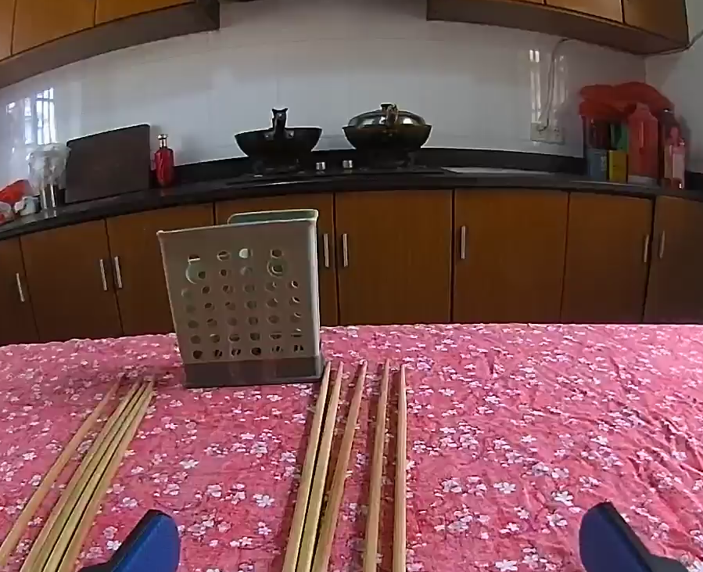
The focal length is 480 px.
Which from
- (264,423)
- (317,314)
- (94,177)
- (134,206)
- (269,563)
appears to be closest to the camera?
(269,563)

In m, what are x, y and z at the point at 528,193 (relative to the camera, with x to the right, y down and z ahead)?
(0.588, -0.329, 1.547)

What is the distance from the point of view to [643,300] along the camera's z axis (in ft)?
5.449

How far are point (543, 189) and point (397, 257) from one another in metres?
0.558

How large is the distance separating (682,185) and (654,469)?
6.057ft

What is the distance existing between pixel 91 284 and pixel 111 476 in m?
1.453

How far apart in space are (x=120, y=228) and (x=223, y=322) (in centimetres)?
128.7

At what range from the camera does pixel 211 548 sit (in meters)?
0.226

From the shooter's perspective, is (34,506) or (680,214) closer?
(34,506)

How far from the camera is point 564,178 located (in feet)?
5.328

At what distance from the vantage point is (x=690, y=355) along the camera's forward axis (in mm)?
462

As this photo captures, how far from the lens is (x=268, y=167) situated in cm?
173.9

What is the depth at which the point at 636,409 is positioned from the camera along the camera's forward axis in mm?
350

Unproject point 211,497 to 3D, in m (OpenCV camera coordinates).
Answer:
(-0.089, 0.127, 0.269)

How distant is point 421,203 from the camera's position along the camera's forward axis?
5.055 ft

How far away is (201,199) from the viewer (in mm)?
1493

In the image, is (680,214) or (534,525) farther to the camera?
(680,214)

